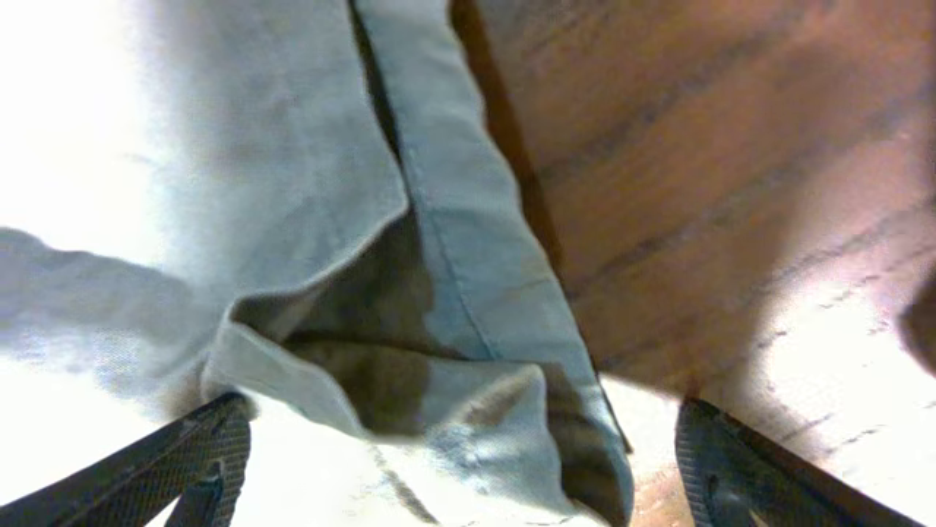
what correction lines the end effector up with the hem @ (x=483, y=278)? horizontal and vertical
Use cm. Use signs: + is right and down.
+0, -3
